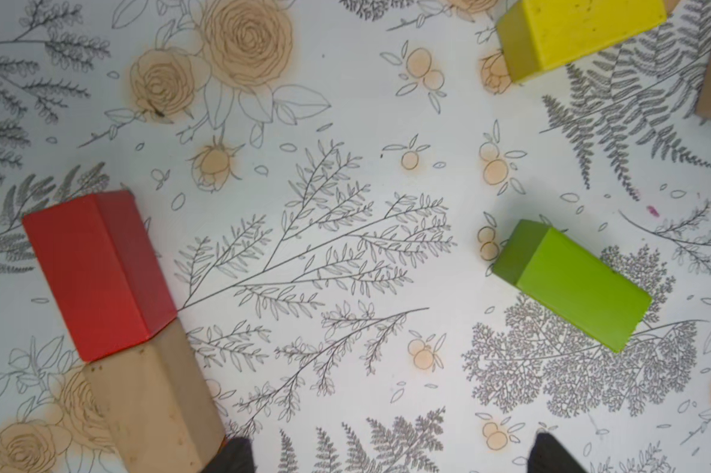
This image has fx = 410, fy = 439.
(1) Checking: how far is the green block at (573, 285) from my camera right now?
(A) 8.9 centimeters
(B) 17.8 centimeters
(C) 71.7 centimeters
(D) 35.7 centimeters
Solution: B
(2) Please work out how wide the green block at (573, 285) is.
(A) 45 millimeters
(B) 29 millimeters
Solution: B
